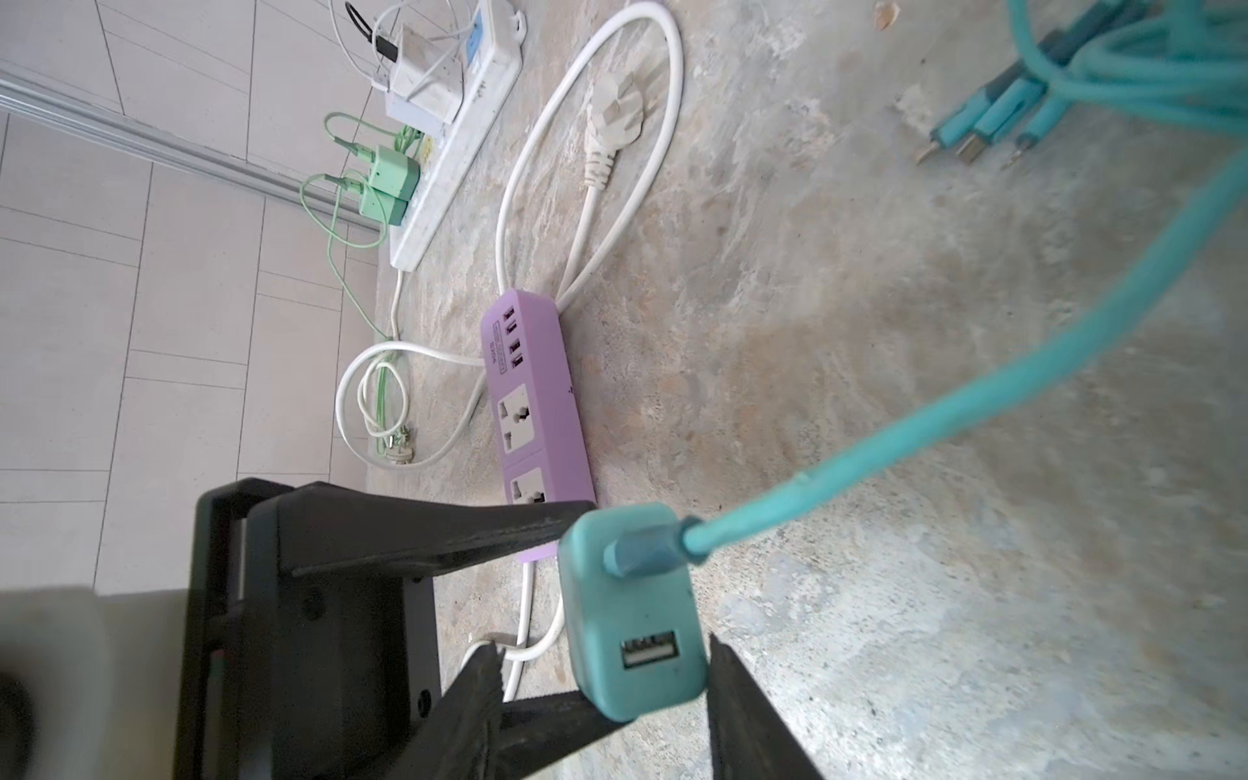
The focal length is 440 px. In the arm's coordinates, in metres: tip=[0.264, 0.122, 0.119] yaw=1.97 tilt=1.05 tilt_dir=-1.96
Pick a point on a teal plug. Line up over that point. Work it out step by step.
Teal plug: pixel (634, 629)
Spot straight below the gripper: (596, 671)
Offset right in the picture ≈ 0.009 m
Offset up in the picture ≈ 0.009 m
Picture right, in the arm's axes = (cos(yaw), sin(yaw)) = (cos(1.97), sin(1.97)) = (-0.389, 0.921)
Picture up, in the arm's axes = (-sin(yaw), cos(yaw)) = (-0.921, -0.389)
Move = offset right × picture right + offset up × picture up = 0.009 × (-0.389, 0.921) + 0.009 × (-0.921, -0.389) = (-0.012, 0.005) m
Goal = tip + move = (0.264, 0.122) + (-0.012, 0.005) = (0.252, 0.127) m
Distance to move = √((-0.012)² + 0.005²) = 0.013 m
Lined up before moving (within 0.02 m)? 0.013 < 0.02, so yes
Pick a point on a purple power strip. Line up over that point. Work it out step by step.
Purple power strip: pixel (543, 459)
Spot straight below the gripper: (596, 671)
Offset right in the picture ≈ -0.138 m
Offset up in the picture ≈ 0.059 m
Picture right, in the arm's axes = (cos(yaw), sin(yaw)) = (cos(1.97), sin(1.97)) = (-0.389, 0.921)
Picture up, in the arm's axes = (-sin(yaw), cos(yaw)) = (-0.921, -0.389)
Move = offset right × picture right + offset up × picture up = -0.138 × (-0.389, 0.921) + 0.059 × (-0.921, -0.389) = (-0.001, -0.150) m
Goal = tip + move = (0.264, 0.122) + (-0.001, -0.150) = (0.263, -0.028) m
Distance to move = √((-0.001)² + (-0.150)²) = 0.150 m
Lined up before moving (within 0.02 m)? 0.150 ≥ 0.02, so no
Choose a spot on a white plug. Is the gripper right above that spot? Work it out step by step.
White plug: pixel (613, 131)
Spot straight below the gripper: (596, 671)
Offset right in the picture ≈ -0.085 m, ignoring height (the point only appears right of the landing spot because of the viewpoint)
Offset up in the picture ≈ 0.234 m
Picture right, in the arm's axes = (cos(yaw), sin(yaw)) = (cos(1.97), sin(1.97)) = (-0.389, 0.921)
Picture up, in the arm's axes = (-sin(yaw), cos(yaw)) = (-0.921, -0.389)
Move = offset right × picture right + offset up × picture up = -0.085 × (-0.389, 0.921) + 0.234 × (-0.921, -0.389) = (-0.182, -0.169) m
Goal = tip + move = (0.264, 0.122) + (-0.182, -0.169) = (0.082, -0.047) m
Distance to move = √((-0.182)² + (-0.169)²) = 0.248 m
Lined up (within 0.02 m)? 0.248 ≥ 0.02, so no
